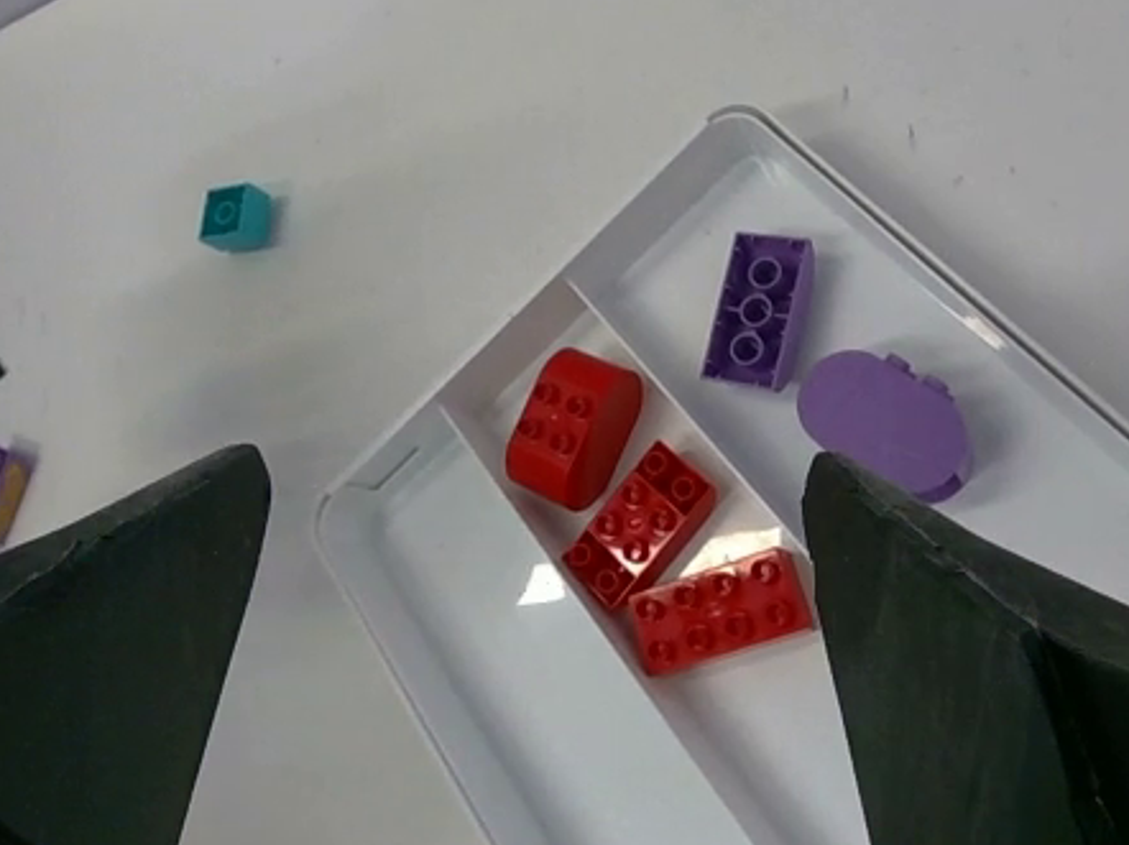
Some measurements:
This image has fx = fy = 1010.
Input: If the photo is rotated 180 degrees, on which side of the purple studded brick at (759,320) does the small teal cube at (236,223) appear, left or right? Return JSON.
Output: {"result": "right"}
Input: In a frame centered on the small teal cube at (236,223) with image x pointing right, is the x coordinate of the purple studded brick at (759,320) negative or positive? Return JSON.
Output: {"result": "positive"}
